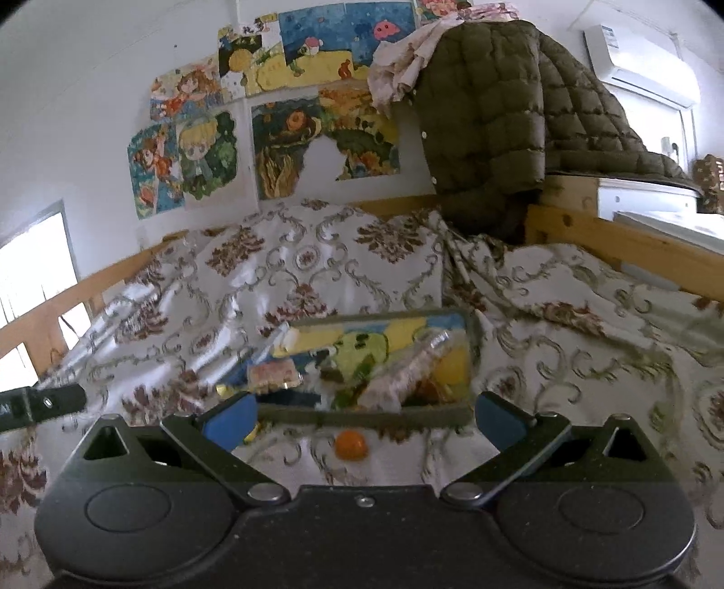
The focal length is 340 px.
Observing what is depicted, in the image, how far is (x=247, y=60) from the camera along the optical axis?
3.184ft

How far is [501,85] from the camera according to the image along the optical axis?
0.612 m

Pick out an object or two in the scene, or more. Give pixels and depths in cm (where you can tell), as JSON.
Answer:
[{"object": "red-and-white cracker packet", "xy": [274, 375], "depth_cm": 47.8}, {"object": "clear snack bag", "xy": [407, 367]}, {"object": "small orange ball", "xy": [351, 445], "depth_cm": 35.9}]

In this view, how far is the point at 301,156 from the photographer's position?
3.760 ft

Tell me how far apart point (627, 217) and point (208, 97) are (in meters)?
1.381

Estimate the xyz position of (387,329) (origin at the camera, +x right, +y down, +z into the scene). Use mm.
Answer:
(38, 29, 613)

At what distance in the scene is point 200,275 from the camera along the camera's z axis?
30.42 inches

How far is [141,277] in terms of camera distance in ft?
2.685

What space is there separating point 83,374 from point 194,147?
1.018 meters

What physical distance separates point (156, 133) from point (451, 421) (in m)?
1.458

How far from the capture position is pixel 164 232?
1202mm

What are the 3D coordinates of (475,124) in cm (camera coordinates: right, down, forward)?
(27.4, -47.2, 72.3)

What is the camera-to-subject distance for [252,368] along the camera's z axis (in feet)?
1.672

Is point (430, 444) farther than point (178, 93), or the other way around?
point (178, 93)

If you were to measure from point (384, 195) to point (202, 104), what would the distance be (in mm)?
822

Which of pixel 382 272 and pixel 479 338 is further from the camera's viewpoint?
pixel 382 272

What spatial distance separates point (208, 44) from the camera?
923 millimetres

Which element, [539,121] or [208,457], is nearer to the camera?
[208,457]
